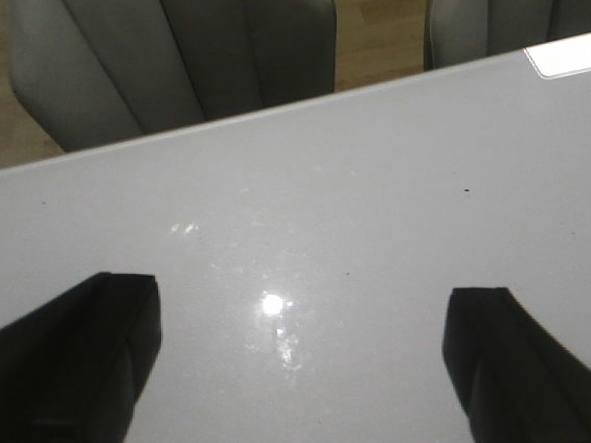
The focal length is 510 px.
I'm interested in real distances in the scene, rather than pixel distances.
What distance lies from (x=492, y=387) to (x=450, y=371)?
0.075 ft

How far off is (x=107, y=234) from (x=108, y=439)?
0.546m

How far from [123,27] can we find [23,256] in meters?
0.386

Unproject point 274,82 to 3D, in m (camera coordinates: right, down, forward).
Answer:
(-0.036, -0.240, 0.873)

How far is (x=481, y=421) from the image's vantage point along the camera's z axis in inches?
3.48

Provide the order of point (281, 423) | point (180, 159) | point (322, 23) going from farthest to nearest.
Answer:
point (322, 23) → point (180, 159) → point (281, 423)

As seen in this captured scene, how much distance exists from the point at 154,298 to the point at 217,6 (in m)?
0.769

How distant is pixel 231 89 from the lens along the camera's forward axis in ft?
2.975

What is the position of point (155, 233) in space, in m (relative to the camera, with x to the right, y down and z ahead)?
(-0.159, 0.013, 0.588)

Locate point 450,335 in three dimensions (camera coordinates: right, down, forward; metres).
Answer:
(0.032, 0.024, 0.106)

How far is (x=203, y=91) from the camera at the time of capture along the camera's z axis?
0.919 meters

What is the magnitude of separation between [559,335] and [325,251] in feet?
0.766

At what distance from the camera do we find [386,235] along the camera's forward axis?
21.52 inches

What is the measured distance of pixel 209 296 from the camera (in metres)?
0.539

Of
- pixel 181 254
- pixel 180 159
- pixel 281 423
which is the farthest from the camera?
pixel 180 159

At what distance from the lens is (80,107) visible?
30.53 inches

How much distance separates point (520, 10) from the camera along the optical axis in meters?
0.758

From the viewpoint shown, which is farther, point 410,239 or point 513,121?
point 513,121

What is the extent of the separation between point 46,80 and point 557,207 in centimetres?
67.7

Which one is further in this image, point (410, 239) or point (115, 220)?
point (115, 220)

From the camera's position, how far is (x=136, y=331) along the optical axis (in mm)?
95

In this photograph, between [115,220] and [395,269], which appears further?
[115,220]

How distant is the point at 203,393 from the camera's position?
489mm
